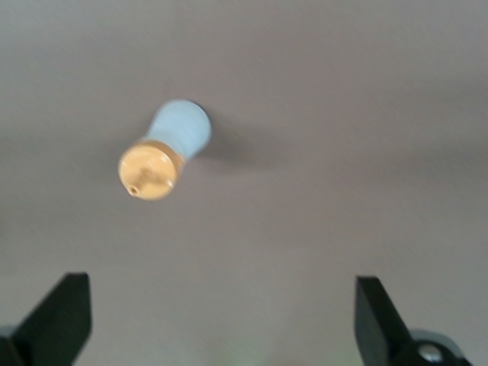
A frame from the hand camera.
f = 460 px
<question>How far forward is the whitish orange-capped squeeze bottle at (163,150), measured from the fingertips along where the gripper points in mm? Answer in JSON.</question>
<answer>{"result_mm": 253}</answer>
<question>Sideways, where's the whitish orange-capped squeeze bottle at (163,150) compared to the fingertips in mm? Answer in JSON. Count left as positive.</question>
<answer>{"left_mm": 71}</answer>
